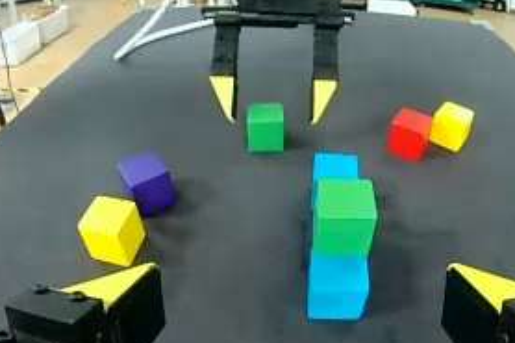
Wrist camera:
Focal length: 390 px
In the picture, is moving to the yellow cube at [110, 225] from the centre a move away from or towards the left edge? -> towards
After exchanging the positions of the red cube at [410, 127] and the green cube at [345, 210], would the camera see the green cube at [345, 210] as the more distant of the two? -> yes
If the image's left-right axis were kept as is, which side of the purple cube at [143, 173] would the red cube at [410, 127] be on: right or left? -> right
To drop the green cube at [345, 210] out of the shot soonest, which way should the camera pan, right or left? -> left
Told to pick the object farther left in the photo, which should the robot choose: the purple cube at [143, 173] or the green cube at [345, 210]? -> the purple cube
To reach the yellow cube at [110, 225] from the image centre, should the gripper move away from or towards the image's right edge? -> away from
